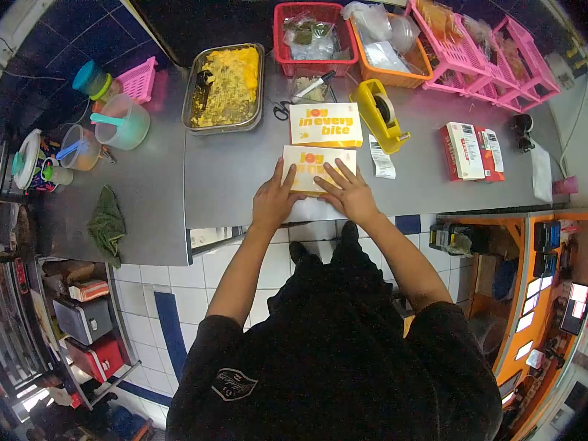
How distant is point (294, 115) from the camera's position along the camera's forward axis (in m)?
0.51

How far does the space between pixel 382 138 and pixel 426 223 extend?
1.14 meters

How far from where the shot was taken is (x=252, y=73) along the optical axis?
1.646 ft

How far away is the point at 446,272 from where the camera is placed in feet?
4.63

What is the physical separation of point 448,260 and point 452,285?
20.8 cm

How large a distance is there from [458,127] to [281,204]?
1.875 feet

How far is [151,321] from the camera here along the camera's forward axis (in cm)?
145.9

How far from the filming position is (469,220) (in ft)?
3.37

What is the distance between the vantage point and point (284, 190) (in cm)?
49.9

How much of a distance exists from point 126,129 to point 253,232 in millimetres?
489

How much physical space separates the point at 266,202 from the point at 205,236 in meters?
0.67

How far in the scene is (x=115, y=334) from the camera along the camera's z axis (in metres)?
1.35

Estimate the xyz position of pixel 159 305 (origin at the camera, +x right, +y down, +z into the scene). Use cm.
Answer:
(-104.0, 66.0, 144.2)

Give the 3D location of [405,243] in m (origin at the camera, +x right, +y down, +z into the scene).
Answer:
(0.227, 0.048, 0.420)

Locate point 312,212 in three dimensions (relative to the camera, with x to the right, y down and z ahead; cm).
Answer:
(7.3, -3.2, 88.8)

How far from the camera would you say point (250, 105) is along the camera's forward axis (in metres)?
0.55

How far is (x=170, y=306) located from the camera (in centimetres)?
144.3
